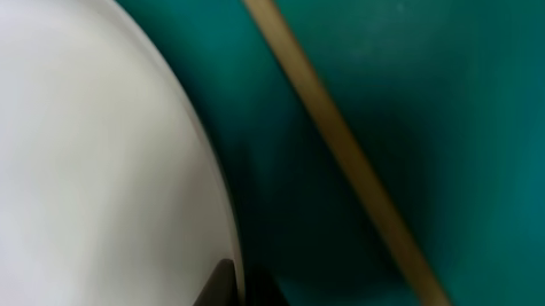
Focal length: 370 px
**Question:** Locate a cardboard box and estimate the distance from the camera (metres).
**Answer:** I can't spot any cardboard box.

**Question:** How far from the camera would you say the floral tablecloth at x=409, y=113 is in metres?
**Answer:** I don't see any floral tablecloth in this image.

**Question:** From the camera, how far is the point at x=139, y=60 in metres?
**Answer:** Somewhere near 0.109 m.

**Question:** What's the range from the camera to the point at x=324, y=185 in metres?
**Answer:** It's 0.103 m away.

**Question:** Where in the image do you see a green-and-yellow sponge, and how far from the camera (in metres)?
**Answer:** I can't tell, because I don't see any green-and-yellow sponge.

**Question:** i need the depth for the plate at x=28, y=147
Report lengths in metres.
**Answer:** Approximately 0.121 m.

